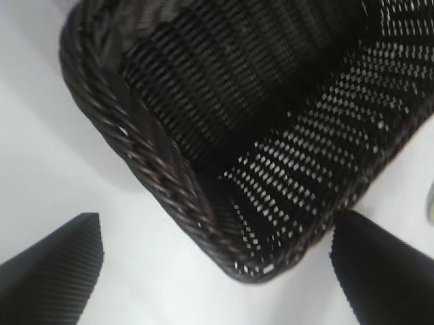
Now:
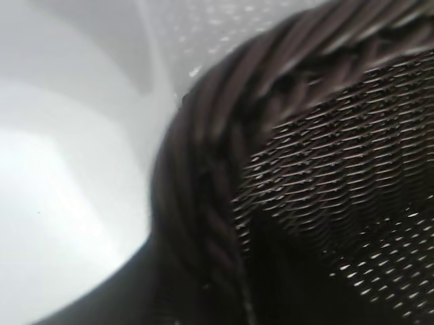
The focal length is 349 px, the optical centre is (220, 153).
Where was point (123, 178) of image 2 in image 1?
[86, 130]
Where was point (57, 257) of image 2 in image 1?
[61, 195]
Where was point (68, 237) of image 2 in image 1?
[63, 179]
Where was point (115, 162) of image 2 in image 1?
[76, 120]
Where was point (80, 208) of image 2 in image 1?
[64, 157]
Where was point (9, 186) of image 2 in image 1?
[12, 153]
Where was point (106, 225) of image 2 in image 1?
[86, 165]
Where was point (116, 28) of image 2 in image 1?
[44, 30]
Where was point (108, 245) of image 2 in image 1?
[93, 179]
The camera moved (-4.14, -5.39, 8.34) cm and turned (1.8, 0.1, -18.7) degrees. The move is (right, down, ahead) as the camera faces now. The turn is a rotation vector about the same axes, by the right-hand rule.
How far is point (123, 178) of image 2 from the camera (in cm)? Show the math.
In image 1: (86, 130)
Lens distortion: small
Without the rotation = (86, 130) rotated by (-1.8, -0.1, 18.7) degrees = (98, 99)
Shift in y = 99 - 178 = -79 px
Pixels from centre = 99 - 153 = -54 px
Depth = (focal length · move down - pixels from centre · move ahead) / shift = (349 · (-5.39) - (-54) · 8.34) / (-79) = (-1881.11 - (-450.36)) / (-79) = -1430.75 / (-79) = 18.1 cm
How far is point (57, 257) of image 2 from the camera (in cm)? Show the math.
In image 1: (61, 195)
Lens distortion: small
Without the rotation = (61, 195) rotated by (-1.8, -0.1, 18.7) degrees = (53, 152)
Shift in y = 152 - 257 = -105 px
Pixels from centre = 152 - 153 = -1 px
Depth = (focal length · move down - pixels from centre · move ahead) / shift = (349 · (-5.39) - (-1) · 8.34) / (-105) = (-1881.11 - (-8.34)) / (-105) = -1872.77 / (-105) = 17.8 cm
